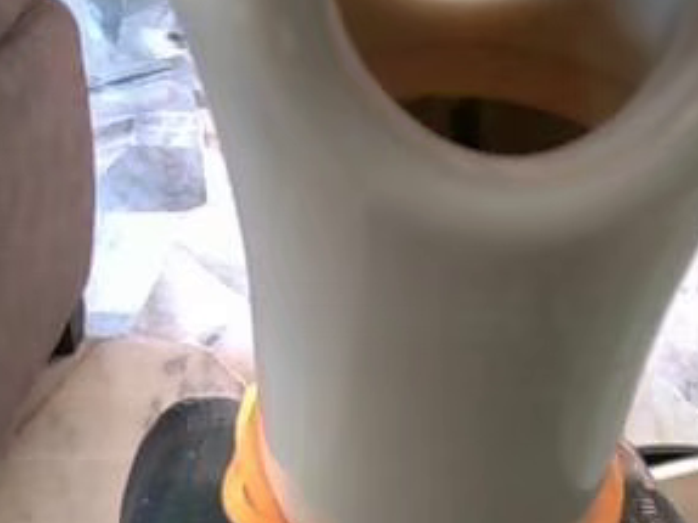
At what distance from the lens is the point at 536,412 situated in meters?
0.071

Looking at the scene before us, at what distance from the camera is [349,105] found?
0.207 ft

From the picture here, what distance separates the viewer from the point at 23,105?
1041 mm

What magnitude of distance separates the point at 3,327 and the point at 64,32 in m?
0.354

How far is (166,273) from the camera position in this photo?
1.527 m

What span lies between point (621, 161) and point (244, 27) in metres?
0.025

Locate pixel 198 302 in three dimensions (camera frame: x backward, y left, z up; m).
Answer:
(-1.453, 0.220, -0.061)

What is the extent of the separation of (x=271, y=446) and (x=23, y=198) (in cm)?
103.6

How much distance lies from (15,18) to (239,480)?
3.592 feet

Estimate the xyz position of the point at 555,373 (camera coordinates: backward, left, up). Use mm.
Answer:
(-70, -14, -8)

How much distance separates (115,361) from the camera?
1.347 meters

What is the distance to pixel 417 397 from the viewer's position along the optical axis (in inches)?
2.76

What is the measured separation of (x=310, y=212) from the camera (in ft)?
0.218

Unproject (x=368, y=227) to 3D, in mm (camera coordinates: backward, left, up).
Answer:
(-65, -1, 2)

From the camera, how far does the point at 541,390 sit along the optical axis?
0.071 metres

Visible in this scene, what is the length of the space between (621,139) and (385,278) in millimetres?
17

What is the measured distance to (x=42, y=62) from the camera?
43.08 inches
